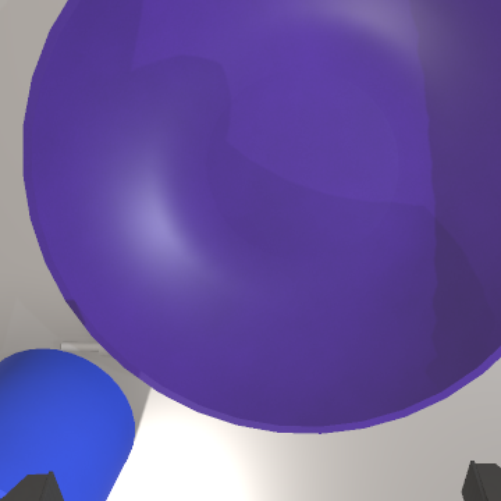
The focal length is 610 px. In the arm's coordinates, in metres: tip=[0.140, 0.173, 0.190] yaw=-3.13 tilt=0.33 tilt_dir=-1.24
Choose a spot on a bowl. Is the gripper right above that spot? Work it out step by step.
Bowl: at (305, 195)
Going straight down, the gripper lands at: (306, 226)
Offset right in the picture: about 0.000 m
Offset up in the picture: about 0.012 m
Picture right, in the arm's axes = (cos(yaw), sin(yaw)) = (cos(-3.13), sin(-3.13)) = (-1.000, -0.012)
Picture up, in the arm's axes = (-sin(yaw), cos(yaw)) = (0.012, -1.000)
Move = offset right * picture right + offset up * picture up = 0.000 * (-1.000, -0.012) + 0.012 * (0.012, -1.000) = (0.000, -0.012) m
Goal = tip + move = (0.140, 0.173) + (0.000, -0.012) = (0.140, 0.161) m
Length of the move = sqrt(0.000^2 + (-0.012)^2) = 0.012 m
Lined up (within 0.02 m)? 0.012 < 0.02, so yes
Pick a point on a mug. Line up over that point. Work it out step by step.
Mug: at (6, 436)
Going straight down, the gripper lands at: (306, 226)
Offset right in the picture: about -0.101 m
Offset up in the picture: about -0.062 m
Picture right, in the arm's axes = (cos(yaw), sin(yaw)) = (cos(-3.13), sin(-3.13)) = (-1.000, -0.012)
Picture up, in the arm's axes = (-sin(yaw), cos(yaw)) = (0.012, -1.000)
Move = offset right * picture right + offset up * picture up = -0.101 * (-1.000, -0.012) + (-0.062) * (0.012, -1.000) = (0.100, 0.063) m
Goal = tip + move = (0.140, 0.173) + (0.100, 0.063) = (0.240, 0.236) m
Length of the move = sqrt(0.100^2 + 0.063^2) = 0.118 m
Lined up to begin with (within 0.02 m)? 0.118 >= 0.02, so no
